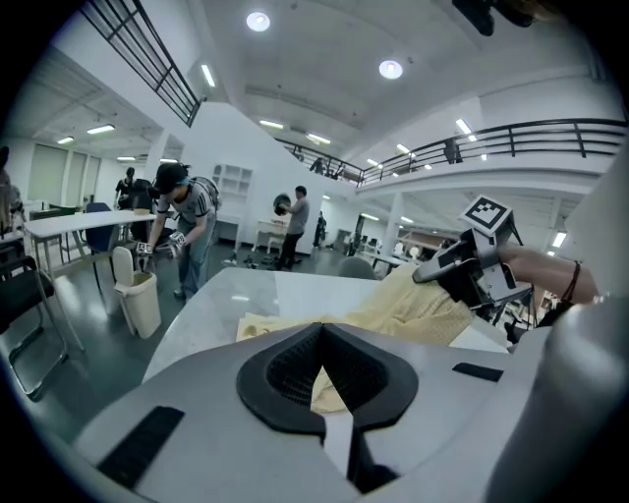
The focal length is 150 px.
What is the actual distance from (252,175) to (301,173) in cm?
126.1

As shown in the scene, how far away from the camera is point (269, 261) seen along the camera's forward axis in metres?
2.871

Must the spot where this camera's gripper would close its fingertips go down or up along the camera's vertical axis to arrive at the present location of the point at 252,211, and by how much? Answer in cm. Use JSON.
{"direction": "up", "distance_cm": 100.3}

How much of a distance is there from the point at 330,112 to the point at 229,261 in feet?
22.442

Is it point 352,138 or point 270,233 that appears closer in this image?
point 270,233

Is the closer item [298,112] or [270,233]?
[270,233]

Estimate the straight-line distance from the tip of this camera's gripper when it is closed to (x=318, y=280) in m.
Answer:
0.524

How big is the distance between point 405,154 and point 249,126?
431.4 cm

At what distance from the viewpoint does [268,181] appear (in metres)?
3.393

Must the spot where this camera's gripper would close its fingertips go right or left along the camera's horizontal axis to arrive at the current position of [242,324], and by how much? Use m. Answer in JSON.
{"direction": "left", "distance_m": 0.154}

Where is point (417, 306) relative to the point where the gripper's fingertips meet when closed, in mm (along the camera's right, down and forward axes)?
(148, 37, 96)

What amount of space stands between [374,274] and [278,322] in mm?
966

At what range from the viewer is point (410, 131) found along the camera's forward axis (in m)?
4.179

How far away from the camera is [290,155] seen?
343.6 centimetres

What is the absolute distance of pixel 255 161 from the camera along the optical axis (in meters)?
3.140

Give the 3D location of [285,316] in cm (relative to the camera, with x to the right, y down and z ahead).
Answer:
(-8.4, 16.4, 34.2)

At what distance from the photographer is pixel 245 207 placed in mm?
3286

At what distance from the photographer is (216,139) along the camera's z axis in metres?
2.670

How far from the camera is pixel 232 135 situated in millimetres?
2778

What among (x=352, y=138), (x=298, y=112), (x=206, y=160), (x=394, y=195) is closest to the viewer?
(x=206, y=160)

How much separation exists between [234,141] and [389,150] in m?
6.484

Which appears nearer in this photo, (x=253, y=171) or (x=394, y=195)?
(x=253, y=171)

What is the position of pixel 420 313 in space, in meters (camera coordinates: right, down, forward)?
(0.158, 0.101, 0.198)

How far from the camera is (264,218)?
3571 mm

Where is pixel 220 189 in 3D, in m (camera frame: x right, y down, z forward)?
(-2.330, -1.440, 2.972)

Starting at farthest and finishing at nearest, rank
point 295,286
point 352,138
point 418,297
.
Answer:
point 352,138 > point 295,286 > point 418,297

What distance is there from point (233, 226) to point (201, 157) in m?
1.895
